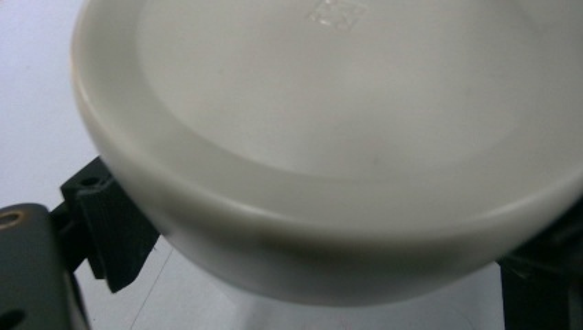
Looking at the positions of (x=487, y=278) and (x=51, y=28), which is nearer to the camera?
(x=487, y=278)

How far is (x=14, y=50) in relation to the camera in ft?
0.902

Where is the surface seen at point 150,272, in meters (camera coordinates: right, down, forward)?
(-0.085, 0.065, 0.180)

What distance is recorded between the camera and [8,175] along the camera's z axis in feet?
0.685

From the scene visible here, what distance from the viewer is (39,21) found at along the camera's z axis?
298 mm

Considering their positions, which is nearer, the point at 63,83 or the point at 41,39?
the point at 63,83

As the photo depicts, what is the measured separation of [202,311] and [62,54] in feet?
0.886

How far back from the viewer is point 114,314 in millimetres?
167

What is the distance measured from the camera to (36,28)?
292mm

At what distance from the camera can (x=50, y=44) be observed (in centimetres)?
28.2

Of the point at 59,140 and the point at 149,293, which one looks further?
the point at 59,140

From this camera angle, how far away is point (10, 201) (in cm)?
19.9

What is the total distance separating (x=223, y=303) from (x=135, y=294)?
0.171 feet

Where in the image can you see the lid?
(330,145)

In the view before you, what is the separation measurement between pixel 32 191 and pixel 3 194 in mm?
18

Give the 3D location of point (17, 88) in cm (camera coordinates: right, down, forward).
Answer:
(-23.2, -6.5, 25.1)

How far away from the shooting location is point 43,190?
20.4 cm

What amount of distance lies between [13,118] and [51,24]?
125 mm
